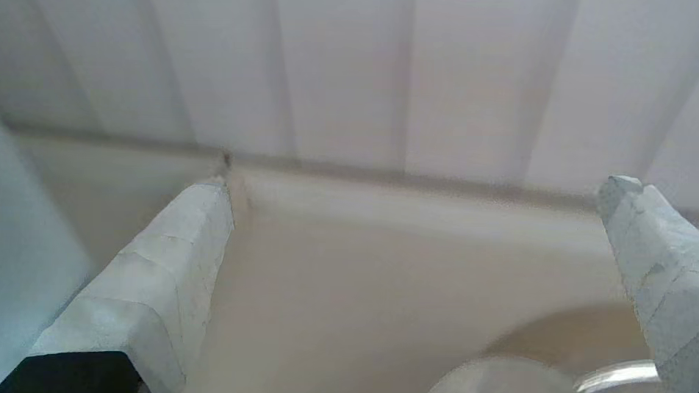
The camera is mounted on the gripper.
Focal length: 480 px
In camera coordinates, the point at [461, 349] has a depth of 28.0 cm.
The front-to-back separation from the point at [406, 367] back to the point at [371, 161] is 8.7 cm.
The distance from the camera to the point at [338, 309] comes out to 30.6 cm.
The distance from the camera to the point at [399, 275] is 32.3 cm.
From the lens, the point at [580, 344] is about 27.6 cm away.
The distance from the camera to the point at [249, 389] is 26.8 cm.
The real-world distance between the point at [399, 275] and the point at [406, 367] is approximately 6.8 cm.
